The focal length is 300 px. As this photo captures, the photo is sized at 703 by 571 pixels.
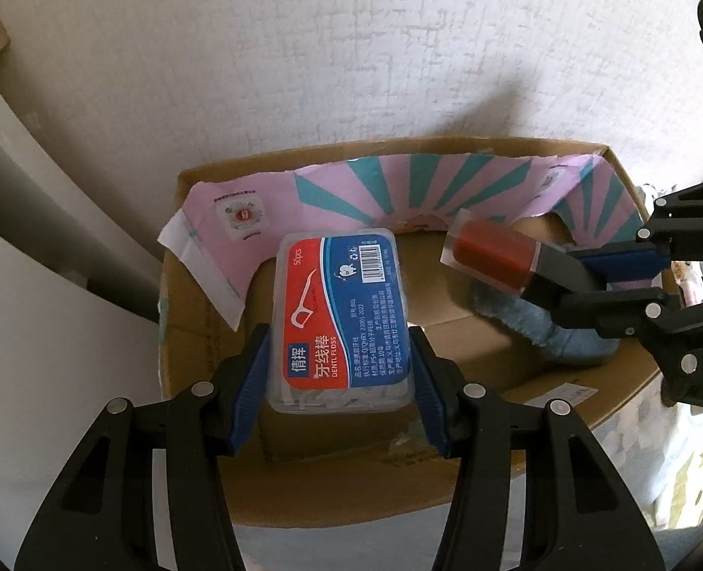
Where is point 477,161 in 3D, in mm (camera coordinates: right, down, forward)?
(82, -78, 171)

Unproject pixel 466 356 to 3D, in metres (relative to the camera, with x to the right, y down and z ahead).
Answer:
(0.086, 0.053, 0.211)

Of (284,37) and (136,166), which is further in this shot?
(136,166)

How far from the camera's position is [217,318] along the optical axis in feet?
0.557

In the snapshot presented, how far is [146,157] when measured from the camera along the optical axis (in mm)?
137

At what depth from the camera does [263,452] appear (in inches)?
7.24

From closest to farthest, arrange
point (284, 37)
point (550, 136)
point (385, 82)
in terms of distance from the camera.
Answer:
point (284, 37)
point (385, 82)
point (550, 136)

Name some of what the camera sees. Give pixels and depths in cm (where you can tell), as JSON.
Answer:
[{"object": "clear dental floss box", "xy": [342, 319]}, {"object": "open cardboard box", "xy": [489, 369], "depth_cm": 20.8}, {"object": "lipstick", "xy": [492, 255]}]

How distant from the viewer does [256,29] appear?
9.0 cm

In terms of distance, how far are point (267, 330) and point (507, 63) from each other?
179 millimetres

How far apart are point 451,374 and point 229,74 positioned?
0.505 ft

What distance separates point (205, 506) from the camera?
0.043 metres

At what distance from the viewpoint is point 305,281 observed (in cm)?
12.2

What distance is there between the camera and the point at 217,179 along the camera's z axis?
162 millimetres

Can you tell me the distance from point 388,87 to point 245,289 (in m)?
0.159

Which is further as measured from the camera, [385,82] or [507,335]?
[507,335]

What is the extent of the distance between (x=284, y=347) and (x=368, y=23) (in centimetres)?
14.1

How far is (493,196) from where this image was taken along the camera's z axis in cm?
20.0
